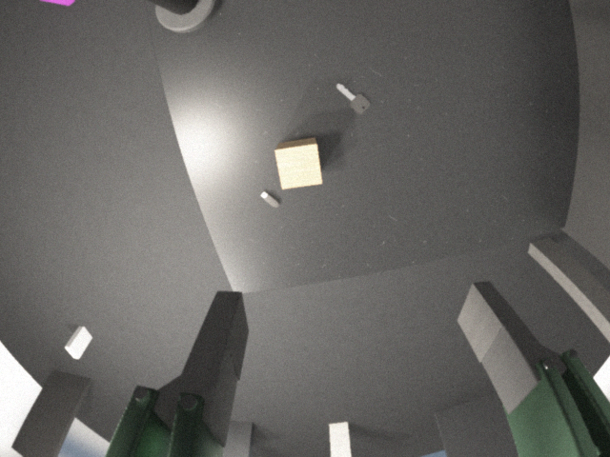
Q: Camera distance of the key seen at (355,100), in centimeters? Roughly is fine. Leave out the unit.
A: 35
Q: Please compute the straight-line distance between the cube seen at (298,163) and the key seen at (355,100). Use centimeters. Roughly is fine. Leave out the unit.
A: 12
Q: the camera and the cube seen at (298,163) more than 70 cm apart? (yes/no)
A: no
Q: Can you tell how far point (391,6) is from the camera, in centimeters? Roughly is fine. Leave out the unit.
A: 29
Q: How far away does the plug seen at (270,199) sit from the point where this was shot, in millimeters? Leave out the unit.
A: 415
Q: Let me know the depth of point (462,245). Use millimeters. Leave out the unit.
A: 462
